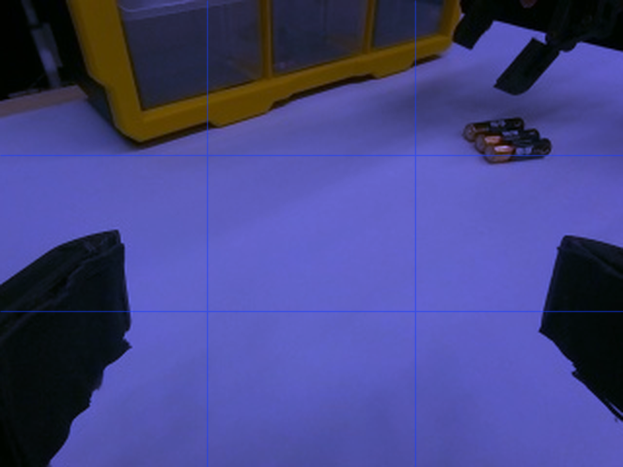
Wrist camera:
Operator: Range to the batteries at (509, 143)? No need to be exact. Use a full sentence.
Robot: In this image, the depth of the batteries at (509, 143) is roughly 13 in.
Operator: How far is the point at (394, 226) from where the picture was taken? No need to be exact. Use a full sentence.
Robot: The estimated depth of the point at (394, 226) from the camera is 10 in.
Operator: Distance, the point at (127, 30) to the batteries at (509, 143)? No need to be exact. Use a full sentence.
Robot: The batteries at (509, 143) lies at a distance from the point at (127, 30) of about 11 in.
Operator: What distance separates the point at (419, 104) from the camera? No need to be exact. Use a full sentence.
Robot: The estimated depth of the point at (419, 104) from the camera is 16 in.
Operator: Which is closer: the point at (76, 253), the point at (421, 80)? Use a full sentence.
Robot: Between the point at (76, 253) and the point at (421, 80), the one that comes first in depth is the point at (76, 253).
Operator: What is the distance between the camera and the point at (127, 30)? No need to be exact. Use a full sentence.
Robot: The camera sees the point at (127, 30) at a depth of 11 in.
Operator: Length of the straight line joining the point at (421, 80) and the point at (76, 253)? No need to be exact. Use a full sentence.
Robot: The point at (421, 80) and the point at (76, 253) are 17 in apart.
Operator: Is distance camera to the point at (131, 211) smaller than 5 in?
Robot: no
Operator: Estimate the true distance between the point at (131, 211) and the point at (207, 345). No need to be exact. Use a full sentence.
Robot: The vector from the point at (131, 211) to the point at (207, 345) has a length of 5 in.
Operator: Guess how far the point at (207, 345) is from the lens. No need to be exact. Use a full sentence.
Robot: In this image, the depth of the point at (207, 345) is roughly 8 in.
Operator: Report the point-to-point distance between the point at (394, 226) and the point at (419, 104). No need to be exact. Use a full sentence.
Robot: The estimated distance from the point at (419, 104) to the point at (394, 226) is 7 in.
